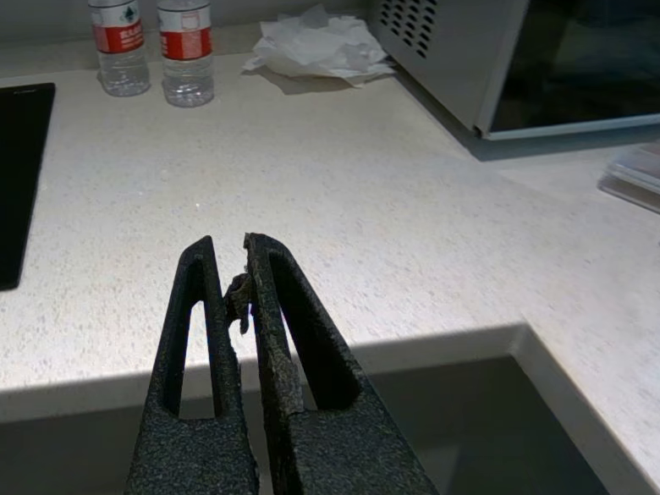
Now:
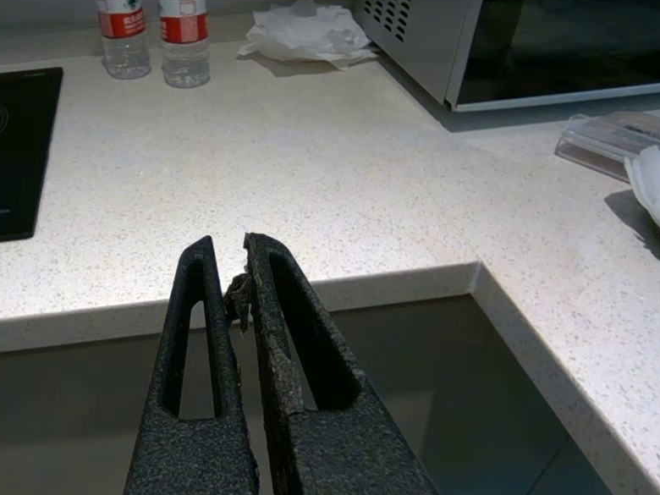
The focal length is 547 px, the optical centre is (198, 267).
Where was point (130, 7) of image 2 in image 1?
[127, 19]
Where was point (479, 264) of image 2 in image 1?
[524, 325]
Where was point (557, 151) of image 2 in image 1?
[600, 184]
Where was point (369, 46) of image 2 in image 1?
[385, 60]
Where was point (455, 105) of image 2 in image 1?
[487, 132]
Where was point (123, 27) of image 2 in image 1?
[120, 41]
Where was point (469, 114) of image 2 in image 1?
[501, 142]
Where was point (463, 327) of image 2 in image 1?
[501, 388]
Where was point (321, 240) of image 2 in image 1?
[343, 294]
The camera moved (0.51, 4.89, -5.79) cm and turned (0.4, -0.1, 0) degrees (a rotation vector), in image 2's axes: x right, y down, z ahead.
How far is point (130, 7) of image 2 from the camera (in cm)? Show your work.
In image 1: (127, 19)
Lens distortion: small
Corrected for the turn = (127, 19) rotated by (-0.4, 0.1, 0) degrees = (128, 24)
Parallax in y = 24 - 7 = 17 px
Pixels from centre = 24 - 267 = -243 px
Depth = (focal length * move down - pixels from centre * move ahead) / parallax = (547 * 4.89 - (-243) * (-5.79)) / 17 = (2674.83 - 1406.97) / 17 = 1267.86 / 17 = 74.6 cm
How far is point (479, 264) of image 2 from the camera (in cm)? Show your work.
In image 1: (524, 325)
Lens distortion: small
Corrected for the turn = (524, 325) rotated by (-0.4, 0.1, 0) degrees = (526, 329)
Parallax in y = 329 - 264 = 65 px
Pixels from centre = 329 - 267 = 62 px
Depth = (focal length * move down - pixels from centre * move ahead) / parallax = (547 * 4.89 - 62 * (-5.79)) / 65 = (2674.83 - (-358.98)) / 65 = 3033.81 / 65 = 46.7 cm
